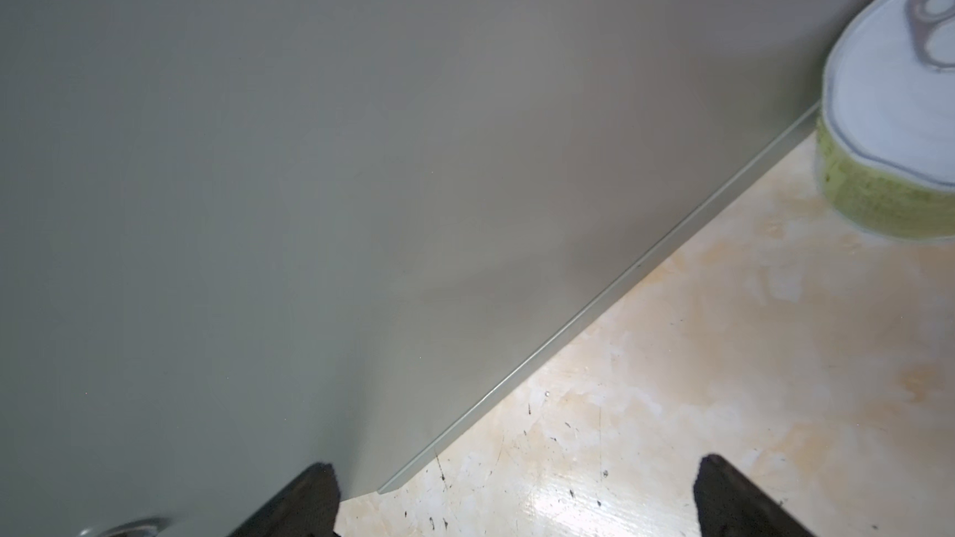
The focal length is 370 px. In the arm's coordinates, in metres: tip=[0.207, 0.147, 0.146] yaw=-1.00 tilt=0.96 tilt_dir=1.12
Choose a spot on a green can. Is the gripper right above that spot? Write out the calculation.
Green can: pixel (940, 124)
Where the gripper would land: (663, 428)
Gap right in the picture ~ 0.112 m
Gap up in the picture ~ 0.092 m
Picture right, in the arm's axes = (cos(yaw), sin(yaw)) = (cos(-1.00), sin(-1.00)) = (0.540, -0.841)
Picture up, in the arm's axes = (-sin(yaw), cos(yaw)) = (0.841, 0.540)
Move = gap right * picture right + gap up * picture up = 0.112 * (0.540, -0.841) + 0.092 * (0.841, 0.540) = (0.138, -0.045) m
Goal = tip + move = (0.207, 0.147) + (0.138, -0.045) = (0.345, 0.102) m
Length of the move = sqrt(0.138**2 + (-0.045)**2) = 0.145 m
Lined up (within 0.02 m)? 0.145 >= 0.02, so no
